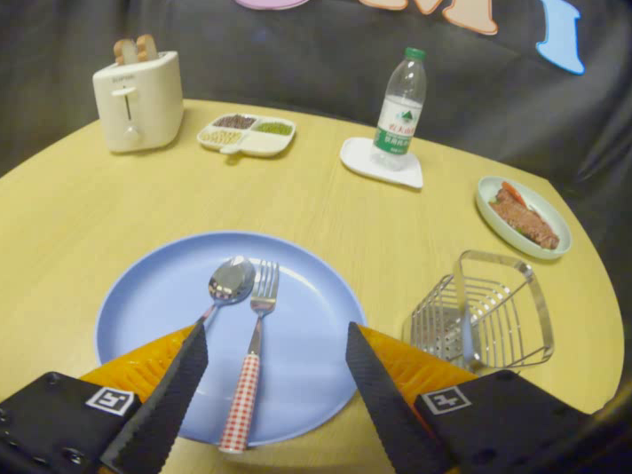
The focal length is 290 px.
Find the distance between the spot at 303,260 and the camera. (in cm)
About 27.2 cm
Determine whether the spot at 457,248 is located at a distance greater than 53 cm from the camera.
No
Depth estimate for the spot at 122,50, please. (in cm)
About 31.6 cm
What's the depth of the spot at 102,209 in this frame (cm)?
About 30.3 cm
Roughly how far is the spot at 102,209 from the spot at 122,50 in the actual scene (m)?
About 0.340 m
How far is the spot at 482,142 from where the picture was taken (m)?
About 0.614 m
